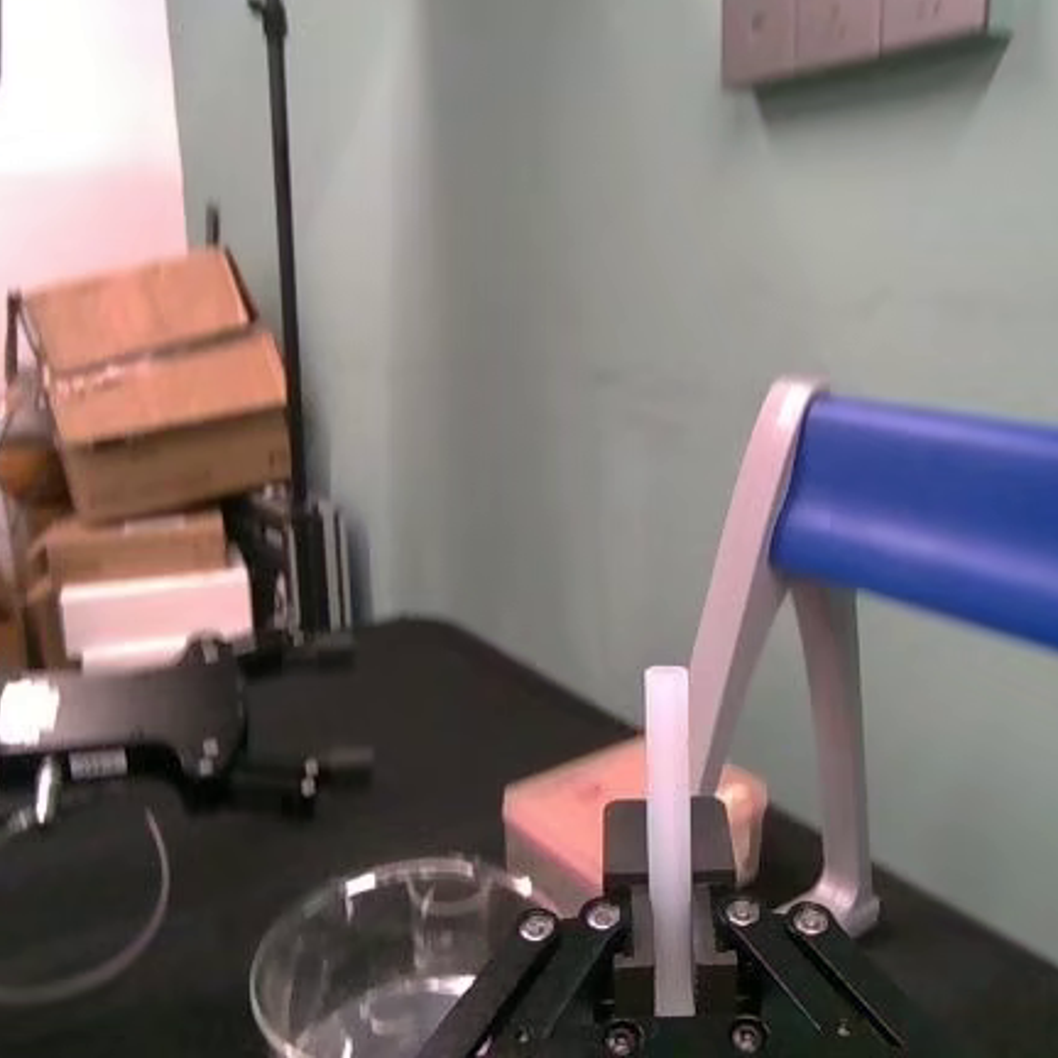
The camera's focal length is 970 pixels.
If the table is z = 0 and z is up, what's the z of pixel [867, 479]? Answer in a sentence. Relative to the table, the height of pixel [867, 479] is 24.4 centimetres.
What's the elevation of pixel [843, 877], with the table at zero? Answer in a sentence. Measured up from the table, pixel [843, 877] is at 2.7 centimetres.
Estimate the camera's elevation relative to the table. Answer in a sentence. The camera is 31.9 centimetres above the table.
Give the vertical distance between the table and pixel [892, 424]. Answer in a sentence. Measured up from the table, pixel [892, 424] is at 26.4 centimetres.
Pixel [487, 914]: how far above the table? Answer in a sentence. Pixel [487, 914] is 10.6 centimetres above the table.
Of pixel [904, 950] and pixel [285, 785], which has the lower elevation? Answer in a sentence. The one that's lower is pixel [904, 950].
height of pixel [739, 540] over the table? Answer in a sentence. Relative to the table, the height of pixel [739, 540] is 21.4 centimetres.
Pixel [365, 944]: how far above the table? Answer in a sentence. Pixel [365, 944] is 9.8 centimetres above the table.
